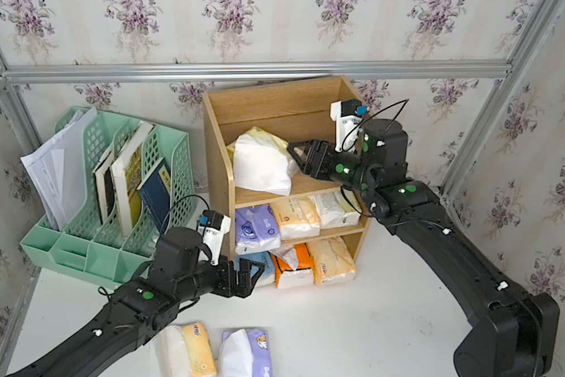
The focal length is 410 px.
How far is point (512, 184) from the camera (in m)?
1.008
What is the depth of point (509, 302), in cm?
47.9
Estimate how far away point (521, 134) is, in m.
0.971
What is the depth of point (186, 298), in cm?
66.0
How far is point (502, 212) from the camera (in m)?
1.047
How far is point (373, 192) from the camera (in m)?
0.636
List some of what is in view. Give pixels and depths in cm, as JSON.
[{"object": "yellow cover book", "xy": [127, 169], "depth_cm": 91.4}, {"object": "dark blue book", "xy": [154, 192], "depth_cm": 102.2}, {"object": "white cover book", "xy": [104, 174], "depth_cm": 97.4}, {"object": "white paper stack", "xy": [58, 169], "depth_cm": 93.1}]
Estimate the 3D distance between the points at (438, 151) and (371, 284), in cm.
44.1
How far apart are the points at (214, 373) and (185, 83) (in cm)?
69.1
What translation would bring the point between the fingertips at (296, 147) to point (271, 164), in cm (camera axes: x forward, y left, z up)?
-3.2, 5.2, -3.7
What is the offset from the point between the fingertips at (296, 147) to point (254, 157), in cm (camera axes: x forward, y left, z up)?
-3.6, 8.4, -2.5
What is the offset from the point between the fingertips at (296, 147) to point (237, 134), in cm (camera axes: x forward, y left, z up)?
-1.5, 11.6, 2.2
